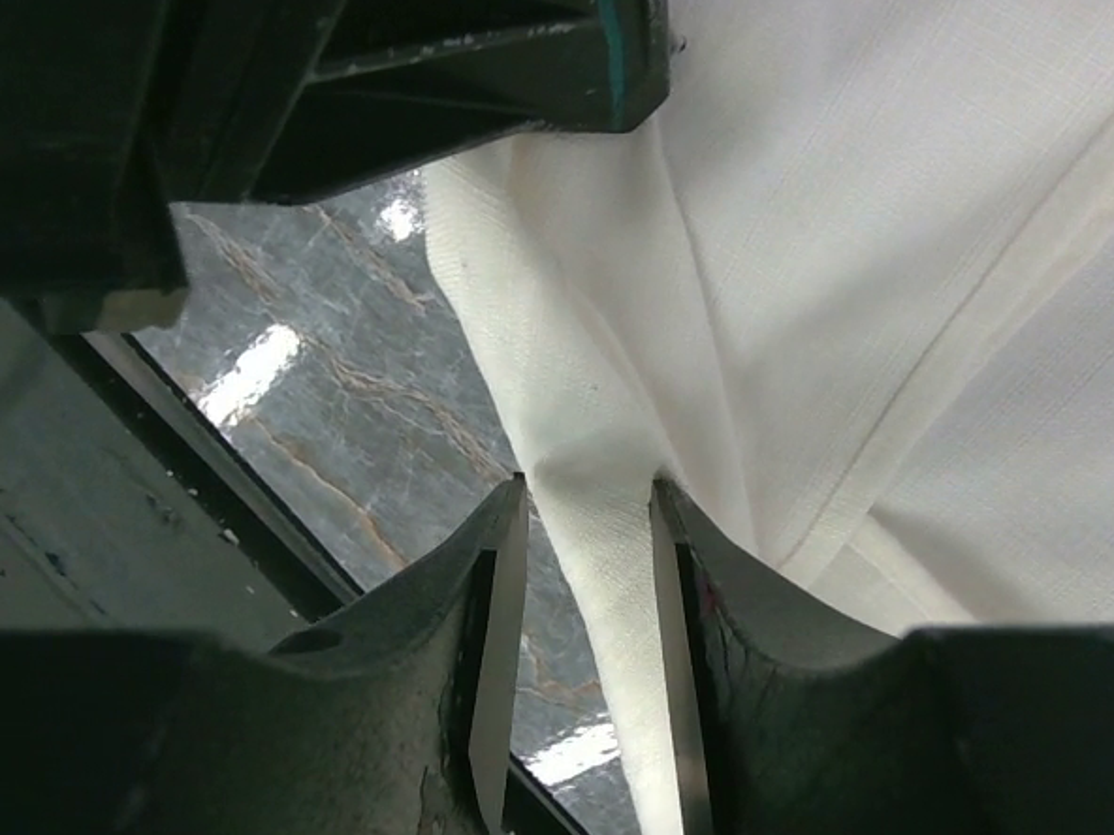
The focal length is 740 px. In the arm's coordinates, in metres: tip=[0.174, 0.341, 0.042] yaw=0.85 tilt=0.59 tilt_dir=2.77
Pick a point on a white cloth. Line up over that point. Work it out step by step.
White cloth: at (879, 290)
Where the gripper would land: (596, 485)
Offset right in the image ≈ 0.055 m
Offset up in the image ≈ 0.039 m
Image right, in the arm's axes = (cos(yaw), sin(yaw)) = (cos(0.85), sin(0.85)) = (0.660, 0.751)
Image up, in the arm's axes = (-sin(yaw), cos(yaw)) = (-0.751, 0.660)
Move = offset right × image right + offset up × image up = 0.055 × (0.660, 0.751) + 0.039 × (-0.751, 0.660) = (0.007, 0.067) m
Goal = tip + move = (0.174, 0.341) + (0.007, 0.067) = (0.181, 0.408) m
Distance to move = √(0.007² + 0.067²) = 0.067 m
Lined up before moving (within 0.02 m)? 0.067 ≥ 0.02, so no
